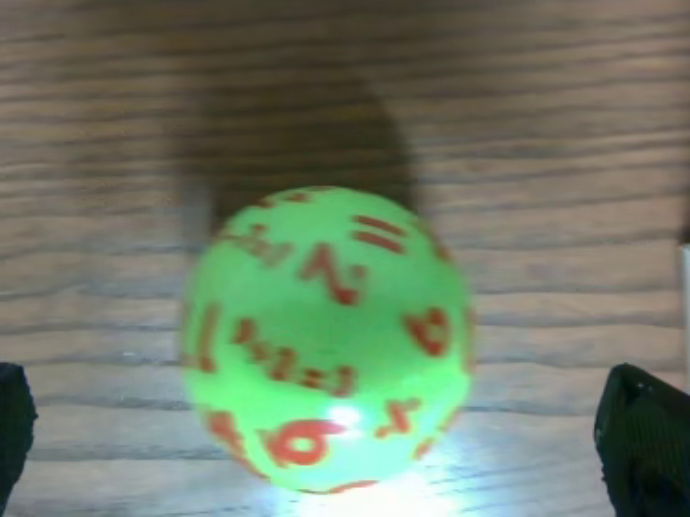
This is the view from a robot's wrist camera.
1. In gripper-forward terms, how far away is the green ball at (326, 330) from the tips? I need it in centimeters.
1.3 centimeters
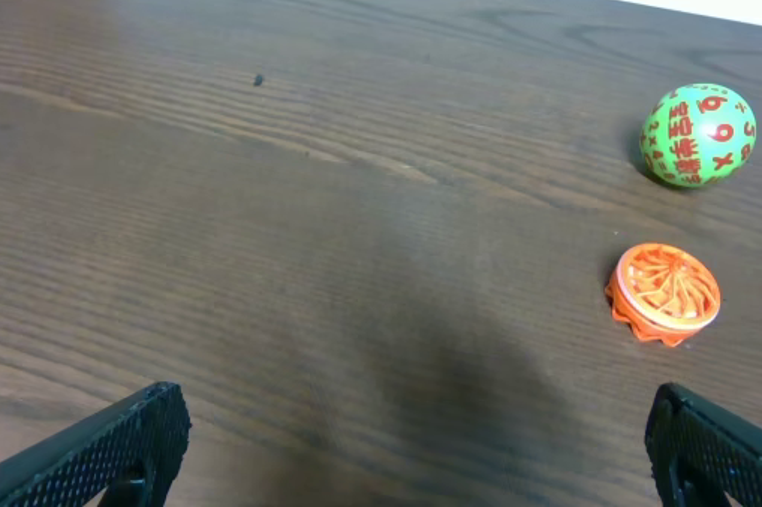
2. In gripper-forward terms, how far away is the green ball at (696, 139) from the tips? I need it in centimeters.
21.8 centimeters
